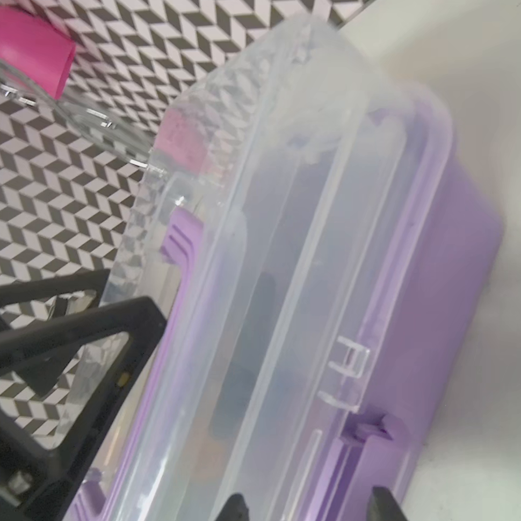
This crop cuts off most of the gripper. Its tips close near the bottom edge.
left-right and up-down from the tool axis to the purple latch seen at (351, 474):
right: 2.4 centimetres, down: 2.0 centimetres
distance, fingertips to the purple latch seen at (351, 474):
4.1 centimetres
